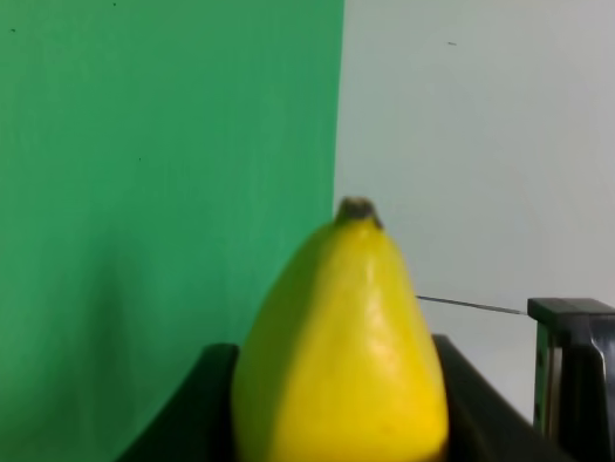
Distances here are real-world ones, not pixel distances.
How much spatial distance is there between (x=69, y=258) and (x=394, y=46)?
0.385 metres

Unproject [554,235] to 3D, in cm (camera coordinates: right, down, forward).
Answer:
(20.4, 0.3, 59.8)

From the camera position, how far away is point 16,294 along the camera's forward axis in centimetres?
27.6

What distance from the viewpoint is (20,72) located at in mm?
263

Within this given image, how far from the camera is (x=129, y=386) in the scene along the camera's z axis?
360 millimetres

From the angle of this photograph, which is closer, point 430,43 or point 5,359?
point 5,359

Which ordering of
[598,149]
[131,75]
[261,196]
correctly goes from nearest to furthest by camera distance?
[131,75] → [261,196] → [598,149]

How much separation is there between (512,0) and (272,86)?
22.3 cm

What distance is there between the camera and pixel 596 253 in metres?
0.592

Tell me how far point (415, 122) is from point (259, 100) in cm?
18.8

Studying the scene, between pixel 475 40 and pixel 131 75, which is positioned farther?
pixel 475 40

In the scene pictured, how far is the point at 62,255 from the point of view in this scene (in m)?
0.299

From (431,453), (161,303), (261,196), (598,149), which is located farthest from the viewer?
(598,149)

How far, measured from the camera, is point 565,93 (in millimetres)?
575

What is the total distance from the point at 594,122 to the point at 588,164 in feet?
0.110

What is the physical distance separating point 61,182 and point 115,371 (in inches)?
4.09

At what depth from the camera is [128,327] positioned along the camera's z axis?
1.156 feet

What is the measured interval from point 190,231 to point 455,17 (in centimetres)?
31.8

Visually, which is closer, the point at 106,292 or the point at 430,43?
the point at 106,292

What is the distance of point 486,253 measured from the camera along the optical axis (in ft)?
2.017

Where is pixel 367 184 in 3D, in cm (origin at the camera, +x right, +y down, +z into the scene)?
(5.3, -4.1, 63.0)

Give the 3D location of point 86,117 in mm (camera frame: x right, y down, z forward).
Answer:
(-95, -48, 302)

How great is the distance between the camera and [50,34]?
0.904 feet
